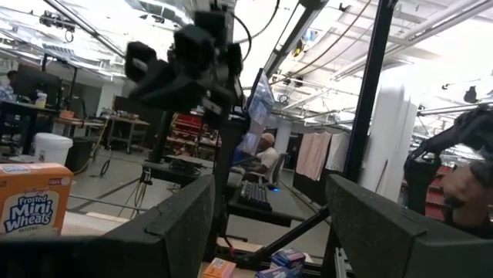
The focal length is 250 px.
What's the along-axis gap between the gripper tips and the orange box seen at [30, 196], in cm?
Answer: approximately 14.3 centimetres
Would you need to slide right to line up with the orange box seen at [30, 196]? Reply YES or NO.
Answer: NO
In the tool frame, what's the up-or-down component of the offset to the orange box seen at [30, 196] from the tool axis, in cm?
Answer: 9.8 centimetres down
